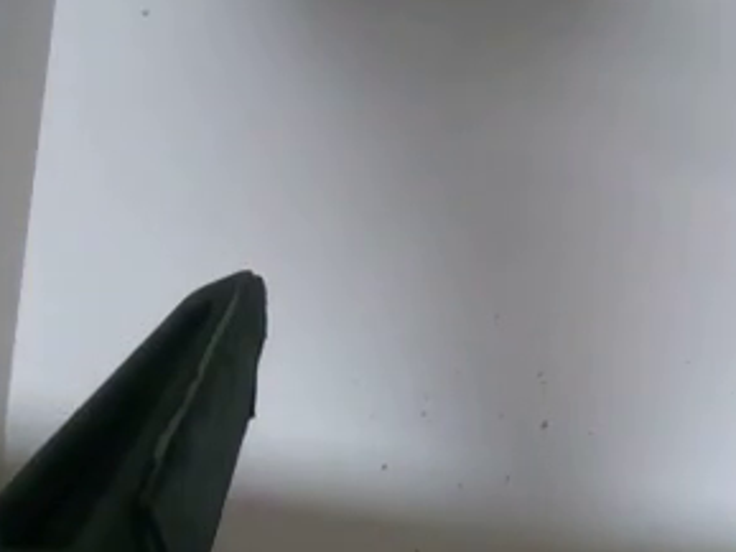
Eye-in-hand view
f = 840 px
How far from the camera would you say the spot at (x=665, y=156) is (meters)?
0.308 meters
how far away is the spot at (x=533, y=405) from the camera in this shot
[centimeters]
32.0 centimeters
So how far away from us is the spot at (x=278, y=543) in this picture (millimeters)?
330 millimeters
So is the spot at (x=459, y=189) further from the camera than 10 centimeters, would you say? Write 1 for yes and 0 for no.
1
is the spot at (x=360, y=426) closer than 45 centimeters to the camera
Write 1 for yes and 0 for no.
1
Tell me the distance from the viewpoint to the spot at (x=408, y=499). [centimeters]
32.5 centimeters
